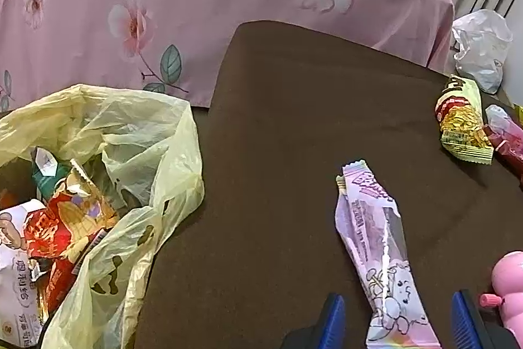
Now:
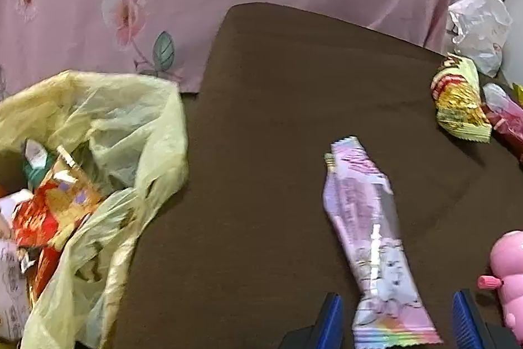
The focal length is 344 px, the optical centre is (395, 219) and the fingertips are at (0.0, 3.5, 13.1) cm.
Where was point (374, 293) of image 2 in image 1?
[384, 311]
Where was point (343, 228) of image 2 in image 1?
[355, 249]
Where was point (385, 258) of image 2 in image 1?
[394, 279]
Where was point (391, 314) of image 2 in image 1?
[400, 330]
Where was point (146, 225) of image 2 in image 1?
[164, 242]
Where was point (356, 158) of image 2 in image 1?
[366, 181]
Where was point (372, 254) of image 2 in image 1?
[382, 274]
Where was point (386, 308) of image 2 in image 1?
[396, 325]
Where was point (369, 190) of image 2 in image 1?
[379, 213]
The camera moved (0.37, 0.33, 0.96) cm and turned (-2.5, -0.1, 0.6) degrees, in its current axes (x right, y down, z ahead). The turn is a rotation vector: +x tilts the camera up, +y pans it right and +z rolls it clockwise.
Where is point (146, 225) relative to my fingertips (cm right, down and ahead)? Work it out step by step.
In image 1: (164, 242)
Lens distortion: too large to triangulate
Estimated depth ≈ 12.4 cm
Right of the camera ≈ -11.1 cm
Down from the camera ≈ 0.3 cm
Offset = (right, down, depth) - fingertips = (-11.1, 0.3, 12.4) - (0.0, 3.5, 13.1) = (-11.1, -3.2, -0.7) cm
Is that point where the fingertips would close? no
